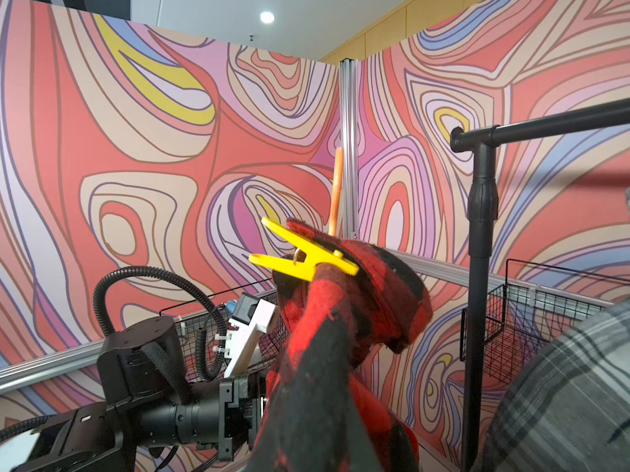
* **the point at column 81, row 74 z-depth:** 48.7 centimeters
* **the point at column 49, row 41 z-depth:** 46.1 centimeters
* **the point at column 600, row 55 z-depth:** 40.9 centimeters
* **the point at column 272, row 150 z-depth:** 70.3 centimeters
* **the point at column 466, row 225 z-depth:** 60.3 centimeters
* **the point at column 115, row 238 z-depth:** 54.1 centimeters
